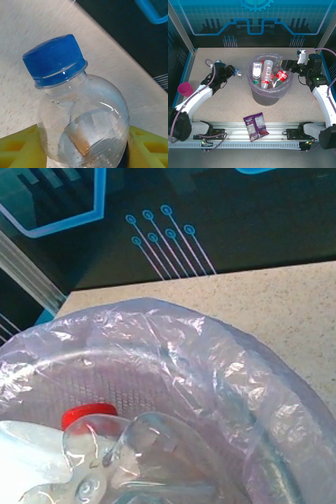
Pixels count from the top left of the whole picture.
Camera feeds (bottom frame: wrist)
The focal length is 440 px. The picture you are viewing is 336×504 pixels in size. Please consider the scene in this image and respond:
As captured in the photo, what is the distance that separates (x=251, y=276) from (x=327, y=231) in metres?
0.13

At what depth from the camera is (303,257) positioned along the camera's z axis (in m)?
0.60

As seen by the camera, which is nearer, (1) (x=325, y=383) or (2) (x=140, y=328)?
(2) (x=140, y=328)

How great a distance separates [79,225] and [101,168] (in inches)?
5.66

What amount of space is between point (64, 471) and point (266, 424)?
0.241 ft

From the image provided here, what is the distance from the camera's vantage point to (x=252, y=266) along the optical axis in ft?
2.14

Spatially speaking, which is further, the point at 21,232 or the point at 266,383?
the point at 21,232

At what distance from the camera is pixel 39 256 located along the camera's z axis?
893 mm

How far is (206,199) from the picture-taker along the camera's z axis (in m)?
0.60

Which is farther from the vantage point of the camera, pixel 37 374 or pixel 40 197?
pixel 40 197

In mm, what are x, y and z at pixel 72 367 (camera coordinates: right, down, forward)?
(-46, 16, 212)

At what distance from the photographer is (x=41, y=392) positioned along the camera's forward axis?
0.749 ft

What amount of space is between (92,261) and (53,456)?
70.4 cm

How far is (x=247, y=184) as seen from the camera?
1.806ft

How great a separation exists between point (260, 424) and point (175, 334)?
0.163 ft

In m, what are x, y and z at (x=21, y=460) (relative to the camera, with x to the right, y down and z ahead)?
(-0.054, 0.046, 0.158)

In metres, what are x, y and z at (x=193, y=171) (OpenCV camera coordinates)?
(0.032, -0.207, 0.572)

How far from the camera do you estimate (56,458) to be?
15.5 cm

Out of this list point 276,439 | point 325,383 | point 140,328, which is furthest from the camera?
point 325,383

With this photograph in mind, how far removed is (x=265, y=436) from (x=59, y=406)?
141 millimetres

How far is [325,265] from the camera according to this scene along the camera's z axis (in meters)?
0.58

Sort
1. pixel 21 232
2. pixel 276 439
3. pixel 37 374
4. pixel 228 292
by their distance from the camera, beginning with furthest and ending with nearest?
pixel 21 232 > pixel 228 292 > pixel 37 374 > pixel 276 439

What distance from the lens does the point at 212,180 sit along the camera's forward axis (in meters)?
0.57
